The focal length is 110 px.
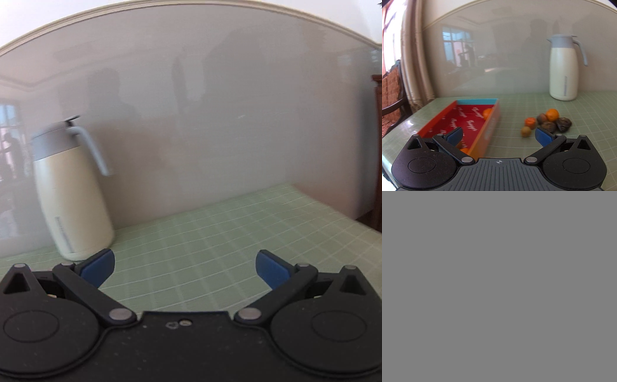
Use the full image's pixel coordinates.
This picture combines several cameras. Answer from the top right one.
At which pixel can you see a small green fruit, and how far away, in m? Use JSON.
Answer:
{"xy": [526, 131], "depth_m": 0.246}

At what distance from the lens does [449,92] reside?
67.4cm

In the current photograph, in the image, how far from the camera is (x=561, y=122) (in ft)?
0.79

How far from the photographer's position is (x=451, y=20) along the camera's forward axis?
482 millimetres

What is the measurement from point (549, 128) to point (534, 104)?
0.18 m

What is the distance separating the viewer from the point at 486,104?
0.37m

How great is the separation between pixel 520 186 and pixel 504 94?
55.5 cm

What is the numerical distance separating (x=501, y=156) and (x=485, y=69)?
1.498 feet

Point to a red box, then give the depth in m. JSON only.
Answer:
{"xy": [443, 117], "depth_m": 0.322}

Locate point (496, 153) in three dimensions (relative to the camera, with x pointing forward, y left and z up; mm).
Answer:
(224, 6, -114)

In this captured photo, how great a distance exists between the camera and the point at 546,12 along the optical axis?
360 mm

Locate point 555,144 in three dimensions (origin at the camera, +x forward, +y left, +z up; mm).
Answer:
(76, -45, -34)

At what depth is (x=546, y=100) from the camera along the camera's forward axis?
0.42 m

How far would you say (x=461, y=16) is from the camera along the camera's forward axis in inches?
18.21

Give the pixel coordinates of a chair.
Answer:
(392, 94)

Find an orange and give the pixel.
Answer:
[487, 113]

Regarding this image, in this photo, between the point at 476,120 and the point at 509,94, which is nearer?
the point at 476,120

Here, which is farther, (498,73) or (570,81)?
(498,73)

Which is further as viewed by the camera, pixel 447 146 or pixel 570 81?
pixel 570 81

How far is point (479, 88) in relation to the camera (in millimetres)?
613

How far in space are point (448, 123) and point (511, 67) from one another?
15.13 inches
